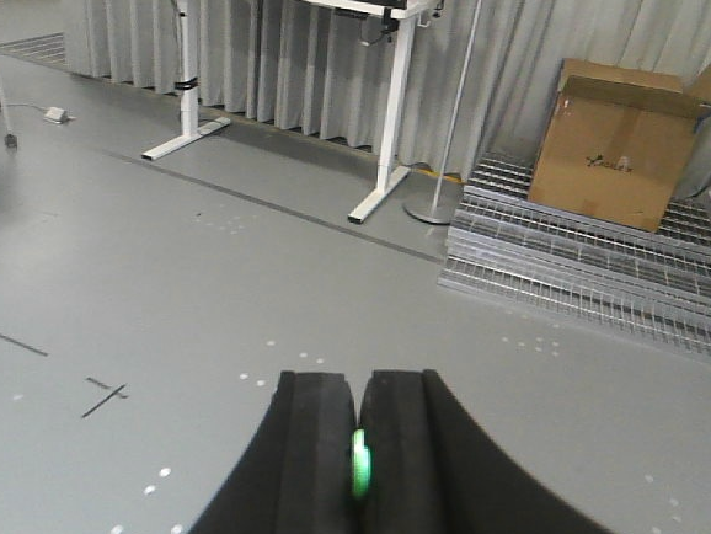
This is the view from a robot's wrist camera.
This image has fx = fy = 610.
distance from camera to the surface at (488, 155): 286.7 centimeters.
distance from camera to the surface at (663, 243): 224.2 centimeters.
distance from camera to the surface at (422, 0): 227.9 centimeters.
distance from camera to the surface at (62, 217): 223.6 centimeters.
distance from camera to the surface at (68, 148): 274.3 centimeters.
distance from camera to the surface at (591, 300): 217.1 centimeters.
